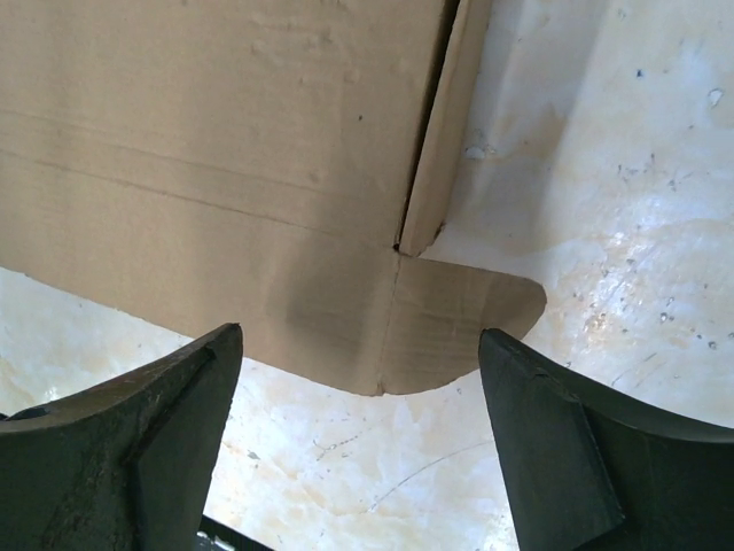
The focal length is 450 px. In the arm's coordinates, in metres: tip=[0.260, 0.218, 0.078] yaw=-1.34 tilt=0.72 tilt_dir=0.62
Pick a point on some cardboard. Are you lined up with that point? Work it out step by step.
Cardboard: at (202, 154)
Going straight down, the gripper lands at: (359, 335)
Offset right in the image ≈ -0.057 m
Offset up in the image ≈ 0.060 m
Image right, in the arm's axes = (cos(yaw), sin(yaw)) = (cos(-1.34), sin(-1.34)) = (0.229, -0.973)
Image up, in the arm's axes = (-sin(yaw), cos(yaw)) = (0.973, 0.229)
Move = offset right · image right + offset up · image up = -0.057 · (0.229, -0.973) + 0.060 · (0.973, 0.229) = (0.045, 0.069) m
Target = tip + move = (0.260, 0.218) + (0.045, 0.069) = (0.305, 0.287) m
Length of the move = √(0.045² + 0.069²) = 0.082 m
Lined up (within 0.02 m)? 0.082 ≥ 0.02, so no
